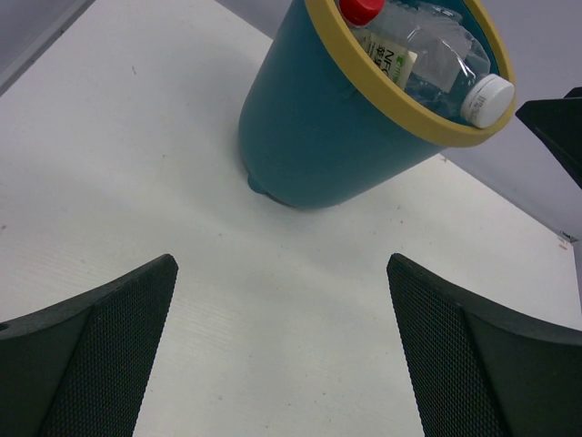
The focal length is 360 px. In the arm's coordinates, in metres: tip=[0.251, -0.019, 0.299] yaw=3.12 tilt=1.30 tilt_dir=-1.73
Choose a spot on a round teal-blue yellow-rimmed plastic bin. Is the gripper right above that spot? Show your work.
Round teal-blue yellow-rimmed plastic bin: at (328, 129)
Spot straight below the gripper: (166, 342)
Error right in the image ≈ 0.088 m
Error up in the image ≈ 0.174 m
Image right, in the arm's axes = (cos(yaw), sin(yaw)) = (cos(3.12), sin(3.12)) = (-1.000, 0.022)
Image up, in the arm's axes = (-sin(yaw), cos(yaw)) = (-0.022, -1.000)
Move = error right * image right + error up * image up = 0.088 * (-1.000, 0.022) + 0.174 * (-0.022, -1.000) = (-0.092, -0.172) m
Target = tip + move = (0.251, -0.019) + (-0.092, -0.172) = (0.159, -0.191) m
Distance to move = sqrt((-0.092)^2 + (-0.172)^2) = 0.195 m
Lined up (within 0.02 m)? 0.195 >= 0.02, so no
